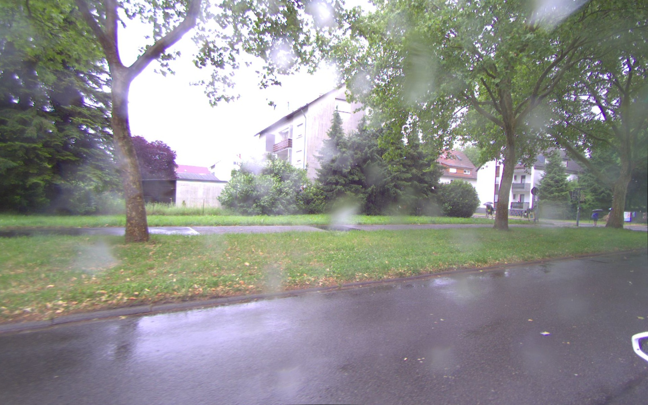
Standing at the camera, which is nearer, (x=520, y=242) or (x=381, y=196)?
(x=520, y=242)

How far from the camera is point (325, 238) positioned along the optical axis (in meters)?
10.1

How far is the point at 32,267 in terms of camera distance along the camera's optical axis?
552 centimetres

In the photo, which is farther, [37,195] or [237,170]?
[237,170]

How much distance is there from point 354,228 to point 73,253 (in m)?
8.60

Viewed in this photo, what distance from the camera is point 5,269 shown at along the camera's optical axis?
5.30 m

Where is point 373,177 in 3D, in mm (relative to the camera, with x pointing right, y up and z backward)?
(4362, 2404, -30610)

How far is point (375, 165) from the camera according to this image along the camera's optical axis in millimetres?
30316

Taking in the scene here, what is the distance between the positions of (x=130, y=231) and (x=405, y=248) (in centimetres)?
677

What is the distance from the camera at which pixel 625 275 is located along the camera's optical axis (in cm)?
762

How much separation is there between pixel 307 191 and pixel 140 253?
21.1m

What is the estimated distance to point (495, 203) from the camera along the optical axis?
1599 centimetres

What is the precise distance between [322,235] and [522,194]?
50.7 m

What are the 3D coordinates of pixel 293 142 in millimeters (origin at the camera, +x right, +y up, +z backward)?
(-3600, 6626, -36702)

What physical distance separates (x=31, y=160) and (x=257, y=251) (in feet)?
60.6

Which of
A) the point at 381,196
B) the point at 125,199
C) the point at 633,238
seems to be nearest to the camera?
the point at 125,199

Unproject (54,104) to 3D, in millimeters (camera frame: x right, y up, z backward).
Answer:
(-15178, 5377, -18524)

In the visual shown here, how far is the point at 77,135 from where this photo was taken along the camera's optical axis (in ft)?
56.4

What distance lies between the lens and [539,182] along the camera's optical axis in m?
46.0

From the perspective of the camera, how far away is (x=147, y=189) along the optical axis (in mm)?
25208

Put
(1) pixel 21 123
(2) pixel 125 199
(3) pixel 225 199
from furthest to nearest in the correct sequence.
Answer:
(3) pixel 225 199, (1) pixel 21 123, (2) pixel 125 199

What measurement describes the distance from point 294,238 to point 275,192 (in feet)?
49.3

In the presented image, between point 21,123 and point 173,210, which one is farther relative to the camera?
point 173,210
